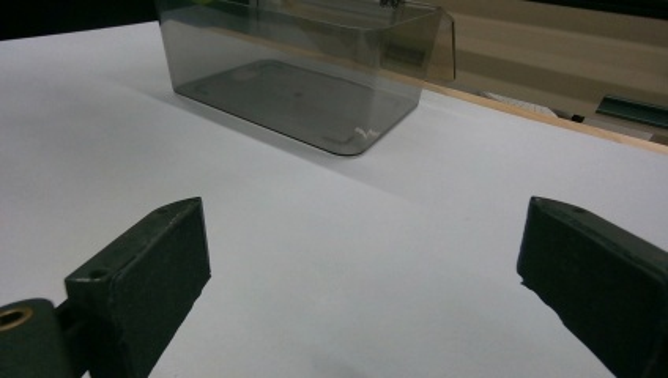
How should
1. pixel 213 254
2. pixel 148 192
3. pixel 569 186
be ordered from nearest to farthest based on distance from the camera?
pixel 213 254 < pixel 148 192 < pixel 569 186

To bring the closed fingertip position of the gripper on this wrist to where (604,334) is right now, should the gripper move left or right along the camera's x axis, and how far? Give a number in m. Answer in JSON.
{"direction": "right", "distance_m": 0.046}

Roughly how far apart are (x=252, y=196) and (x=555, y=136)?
30.6 cm

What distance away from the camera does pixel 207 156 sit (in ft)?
0.857

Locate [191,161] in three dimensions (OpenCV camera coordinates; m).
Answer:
(-0.106, -0.020, 0.254)

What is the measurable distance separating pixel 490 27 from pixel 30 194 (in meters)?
1.404

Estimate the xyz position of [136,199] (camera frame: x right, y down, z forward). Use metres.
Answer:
(-0.124, 0.007, 0.215)

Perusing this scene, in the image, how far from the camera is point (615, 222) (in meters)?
0.236

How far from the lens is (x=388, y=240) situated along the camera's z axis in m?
0.204

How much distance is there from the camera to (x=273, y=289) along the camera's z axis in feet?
0.559

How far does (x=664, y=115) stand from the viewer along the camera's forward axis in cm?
109.3

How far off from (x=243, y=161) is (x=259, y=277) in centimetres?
11.2

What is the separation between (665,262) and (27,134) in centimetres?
36.7

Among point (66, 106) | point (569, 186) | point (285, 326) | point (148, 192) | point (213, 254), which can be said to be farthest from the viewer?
point (66, 106)

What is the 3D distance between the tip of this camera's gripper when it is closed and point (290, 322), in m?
0.076

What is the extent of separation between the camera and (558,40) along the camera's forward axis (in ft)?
3.757

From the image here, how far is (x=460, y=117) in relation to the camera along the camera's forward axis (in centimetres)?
36.3

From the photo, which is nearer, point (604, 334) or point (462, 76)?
point (604, 334)

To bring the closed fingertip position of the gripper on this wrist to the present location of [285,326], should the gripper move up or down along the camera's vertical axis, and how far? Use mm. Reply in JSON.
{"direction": "down", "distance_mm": 56}

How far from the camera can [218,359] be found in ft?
0.460

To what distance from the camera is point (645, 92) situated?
3.582 ft

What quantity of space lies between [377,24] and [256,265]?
306mm

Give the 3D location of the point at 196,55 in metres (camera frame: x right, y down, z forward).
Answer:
(-0.123, -0.119, 0.306)

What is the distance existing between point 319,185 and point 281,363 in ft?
0.418

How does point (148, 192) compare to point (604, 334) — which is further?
point (148, 192)

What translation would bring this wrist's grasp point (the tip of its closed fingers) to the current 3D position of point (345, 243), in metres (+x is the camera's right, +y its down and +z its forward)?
(-0.002, 0.025, 0.087)

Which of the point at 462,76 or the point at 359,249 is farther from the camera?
the point at 462,76
